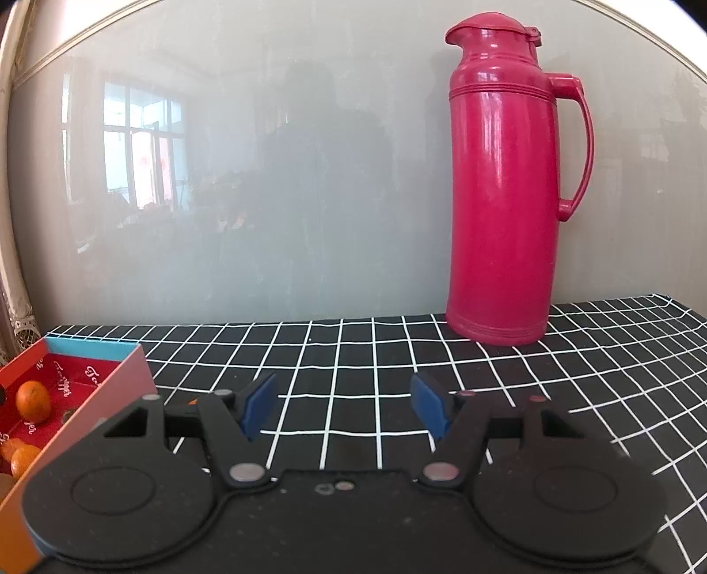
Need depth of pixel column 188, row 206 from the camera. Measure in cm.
About 40.7 cm.

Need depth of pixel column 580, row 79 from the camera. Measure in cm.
About 31.4 cm.

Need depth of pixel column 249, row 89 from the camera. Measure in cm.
About 35.1 cm.

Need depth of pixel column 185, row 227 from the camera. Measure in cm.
About 41.7 cm.

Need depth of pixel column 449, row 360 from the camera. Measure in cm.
About 31.6 cm.

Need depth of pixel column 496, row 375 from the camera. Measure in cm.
About 28.5 cm.

